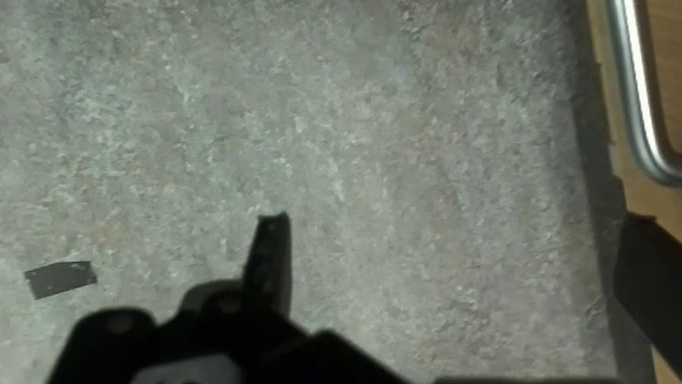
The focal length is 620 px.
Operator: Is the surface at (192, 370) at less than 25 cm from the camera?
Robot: Yes
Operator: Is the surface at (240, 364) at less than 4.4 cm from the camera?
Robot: No
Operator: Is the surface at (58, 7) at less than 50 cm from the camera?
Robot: No
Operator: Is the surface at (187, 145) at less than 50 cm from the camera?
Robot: No
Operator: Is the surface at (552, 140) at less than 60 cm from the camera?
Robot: No
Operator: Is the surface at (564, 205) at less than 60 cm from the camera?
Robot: No
